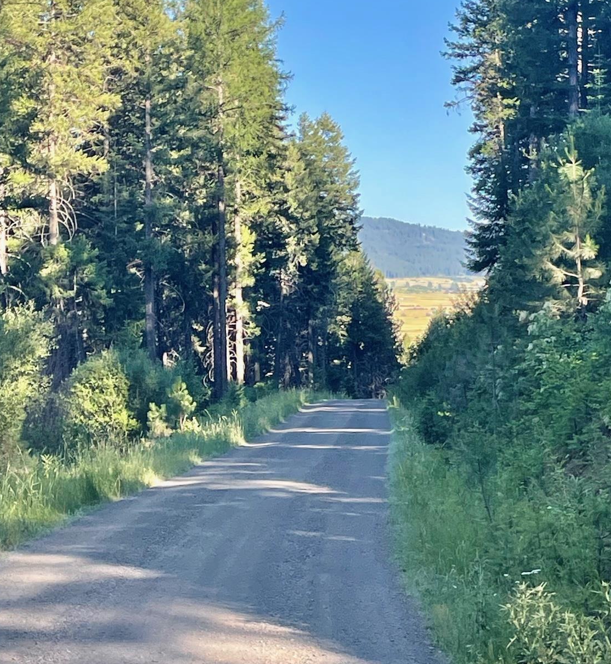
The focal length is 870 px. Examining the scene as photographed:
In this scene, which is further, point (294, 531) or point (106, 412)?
point (106, 412)

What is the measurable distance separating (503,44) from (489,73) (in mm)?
10090

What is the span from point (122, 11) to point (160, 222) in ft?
30.9

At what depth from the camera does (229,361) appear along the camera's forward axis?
184 ft

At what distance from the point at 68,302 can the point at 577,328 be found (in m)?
27.6

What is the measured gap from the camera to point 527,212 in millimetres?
20359

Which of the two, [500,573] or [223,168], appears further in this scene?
[223,168]

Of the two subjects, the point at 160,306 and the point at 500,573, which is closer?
the point at 500,573

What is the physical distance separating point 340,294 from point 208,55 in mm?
36967

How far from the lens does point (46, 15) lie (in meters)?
32.2

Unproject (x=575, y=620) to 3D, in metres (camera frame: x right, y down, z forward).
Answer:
(1.72, 1.83, 5.54)

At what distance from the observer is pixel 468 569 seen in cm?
854

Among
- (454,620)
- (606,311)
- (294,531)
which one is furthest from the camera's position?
(606,311)

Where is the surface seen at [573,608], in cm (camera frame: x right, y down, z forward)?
(188, 194, 613)

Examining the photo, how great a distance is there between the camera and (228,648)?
6619 millimetres

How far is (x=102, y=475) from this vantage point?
1452 centimetres

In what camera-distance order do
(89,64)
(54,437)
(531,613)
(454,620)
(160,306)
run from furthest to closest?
(160,306) → (89,64) → (54,437) → (454,620) → (531,613)

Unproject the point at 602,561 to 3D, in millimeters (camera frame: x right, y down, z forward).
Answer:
(2270, 1756, 6642)

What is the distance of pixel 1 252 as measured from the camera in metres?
31.5

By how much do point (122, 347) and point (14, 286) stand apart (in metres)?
4.41

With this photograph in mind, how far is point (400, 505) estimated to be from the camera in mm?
13174

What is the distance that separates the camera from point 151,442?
72.5 ft

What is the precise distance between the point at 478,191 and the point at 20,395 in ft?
69.0
